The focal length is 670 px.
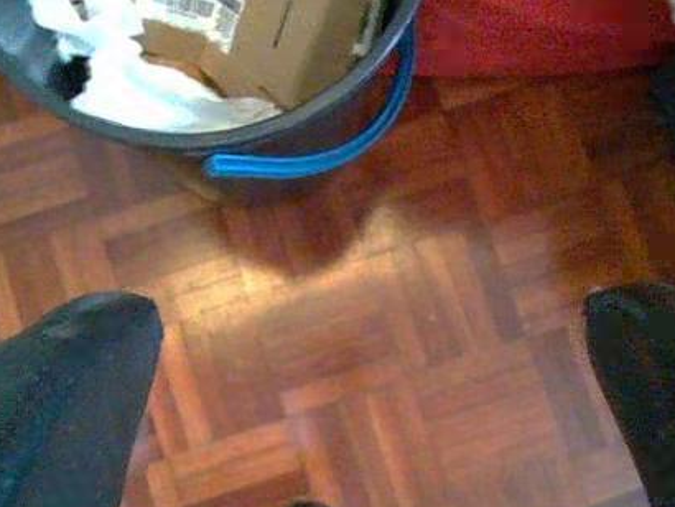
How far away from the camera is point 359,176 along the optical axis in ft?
2.184

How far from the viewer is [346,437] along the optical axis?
0.638 m

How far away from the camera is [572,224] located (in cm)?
66.3

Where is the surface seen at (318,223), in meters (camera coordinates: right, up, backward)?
(-0.020, 0.030, -0.662)

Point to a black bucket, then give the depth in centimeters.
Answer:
[328, 96], 41.4 centimeters

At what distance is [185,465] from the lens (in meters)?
0.635

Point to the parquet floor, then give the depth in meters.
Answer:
(376, 369), 0.645 meters

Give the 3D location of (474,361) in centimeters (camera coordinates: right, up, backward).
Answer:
(13.5, -10.7, -64.5)

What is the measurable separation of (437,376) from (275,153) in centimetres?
30.2

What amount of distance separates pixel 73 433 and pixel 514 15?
0.536m

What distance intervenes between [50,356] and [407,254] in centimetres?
59.2

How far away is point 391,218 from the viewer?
2.172 feet

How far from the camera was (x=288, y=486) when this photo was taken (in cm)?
63.0

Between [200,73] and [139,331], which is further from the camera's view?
[200,73]

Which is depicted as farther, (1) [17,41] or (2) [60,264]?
(2) [60,264]

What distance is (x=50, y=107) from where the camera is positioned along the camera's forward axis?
1.297 feet

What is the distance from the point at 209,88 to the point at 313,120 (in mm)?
126

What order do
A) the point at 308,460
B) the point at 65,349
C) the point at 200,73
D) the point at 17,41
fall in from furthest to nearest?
the point at 308,460 > the point at 200,73 > the point at 17,41 > the point at 65,349

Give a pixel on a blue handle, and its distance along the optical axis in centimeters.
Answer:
[323, 160], 48.2 centimeters

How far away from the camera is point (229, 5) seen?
1.645ft
